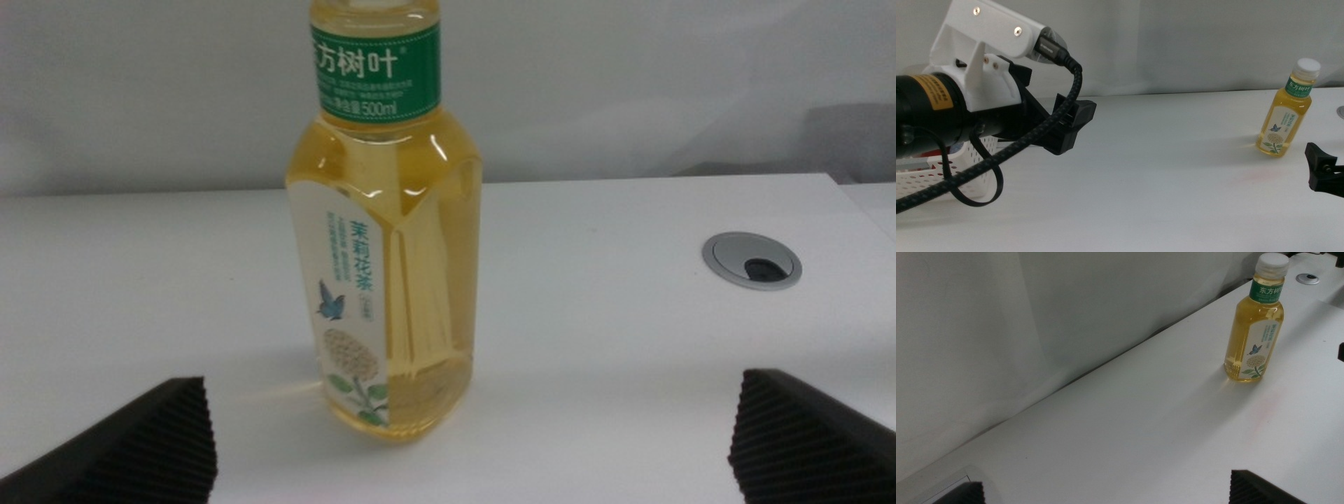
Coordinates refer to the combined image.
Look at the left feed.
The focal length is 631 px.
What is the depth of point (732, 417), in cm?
28.6
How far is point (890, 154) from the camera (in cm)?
51.7
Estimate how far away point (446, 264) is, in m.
0.228
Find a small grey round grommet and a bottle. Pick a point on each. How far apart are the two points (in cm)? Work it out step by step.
Small grey round grommet: at (752, 262), depth ≈ 37.4 cm
Bottle: at (385, 252), depth ≈ 20.7 cm
Gap across the image ≈ 20.2 cm
Depth gap = 37.4 - 20.7 = 16.7 cm
Total distance = √(gap across the image² + depth gap²) = √(20.2² + 16.7²) = 26.2 cm
